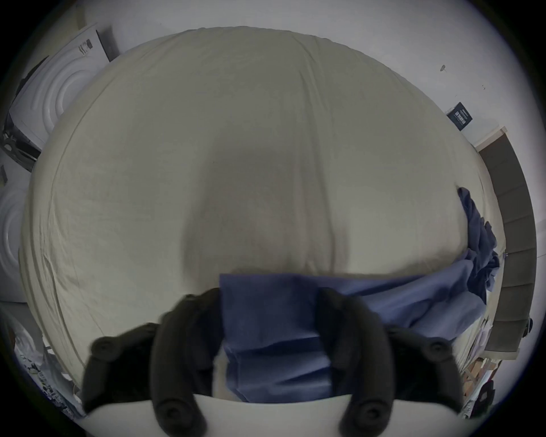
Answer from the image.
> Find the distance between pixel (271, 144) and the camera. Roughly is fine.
It's 136 mm away.
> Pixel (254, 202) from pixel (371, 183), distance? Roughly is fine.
It's about 117 mm.
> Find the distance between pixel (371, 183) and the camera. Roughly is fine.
Roughly 141 mm.
